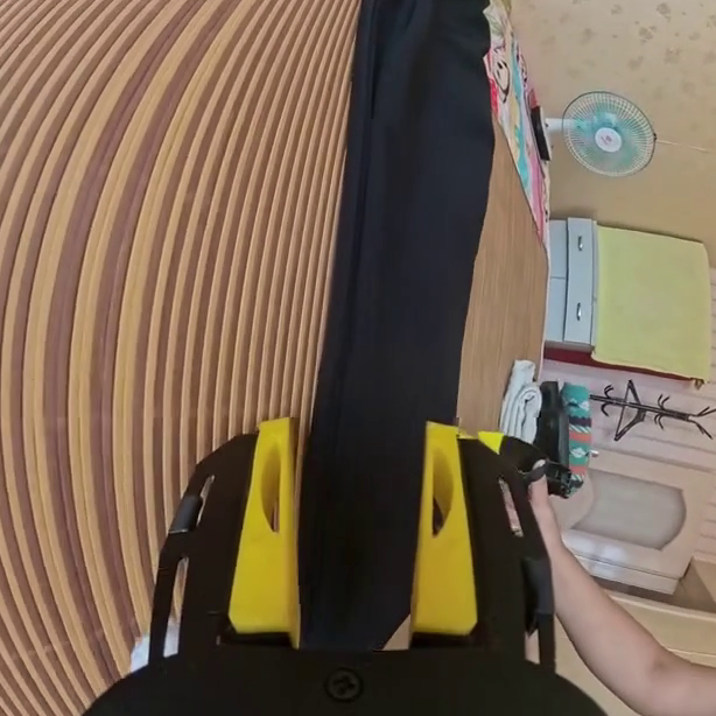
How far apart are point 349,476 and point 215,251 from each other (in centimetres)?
16.0

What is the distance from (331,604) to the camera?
19.9cm

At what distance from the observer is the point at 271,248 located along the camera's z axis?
0.521 feet

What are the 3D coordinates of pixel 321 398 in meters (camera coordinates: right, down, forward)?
(-0.022, 0.023, 0.193)

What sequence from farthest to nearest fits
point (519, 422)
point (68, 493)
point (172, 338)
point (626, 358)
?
point (626, 358), point (519, 422), point (172, 338), point (68, 493)

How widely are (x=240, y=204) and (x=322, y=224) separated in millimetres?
58

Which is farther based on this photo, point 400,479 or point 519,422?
point 519,422

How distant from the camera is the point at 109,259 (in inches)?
3.80

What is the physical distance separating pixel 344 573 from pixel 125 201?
0.846ft

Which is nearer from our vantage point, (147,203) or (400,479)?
(147,203)

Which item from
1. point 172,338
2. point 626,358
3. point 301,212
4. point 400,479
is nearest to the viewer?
point 172,338

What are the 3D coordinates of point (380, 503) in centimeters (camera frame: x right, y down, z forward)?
(1.8, 11.4, 24.3)

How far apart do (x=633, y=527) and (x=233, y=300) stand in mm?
2888

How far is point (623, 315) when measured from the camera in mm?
1606

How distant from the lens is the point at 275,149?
0.502 feet

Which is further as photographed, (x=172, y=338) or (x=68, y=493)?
(x=172, y=338)

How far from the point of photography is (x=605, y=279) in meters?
1.665

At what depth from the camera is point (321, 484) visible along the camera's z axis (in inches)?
7.58

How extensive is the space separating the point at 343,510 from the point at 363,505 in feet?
0.073

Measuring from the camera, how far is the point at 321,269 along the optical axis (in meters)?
0.190

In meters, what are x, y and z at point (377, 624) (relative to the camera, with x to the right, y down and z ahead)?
(0.019, 0.257, 0.251)

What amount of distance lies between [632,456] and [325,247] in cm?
256.3

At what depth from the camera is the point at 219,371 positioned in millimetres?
140
